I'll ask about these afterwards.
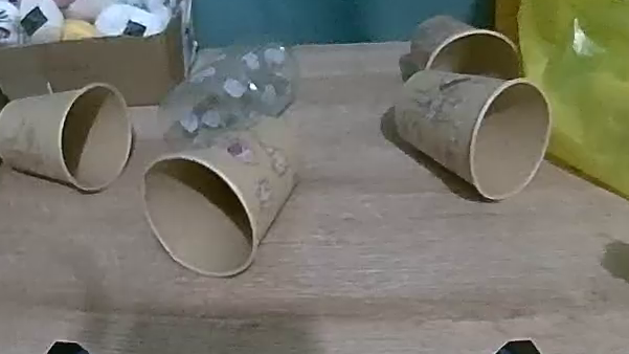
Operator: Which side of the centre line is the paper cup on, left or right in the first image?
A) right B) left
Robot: B)
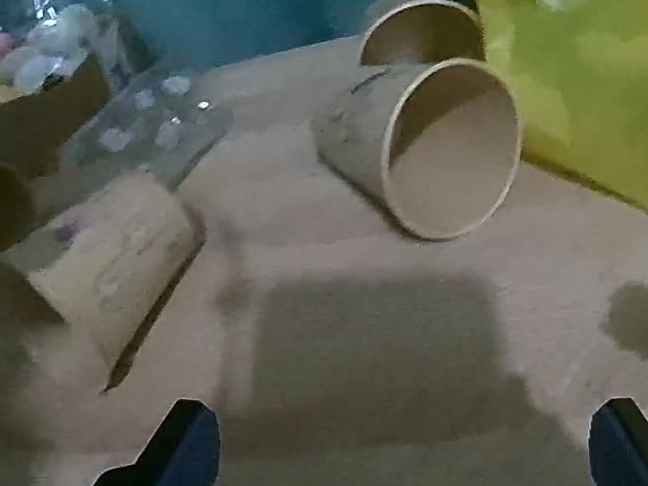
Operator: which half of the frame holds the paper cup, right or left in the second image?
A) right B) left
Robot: A)
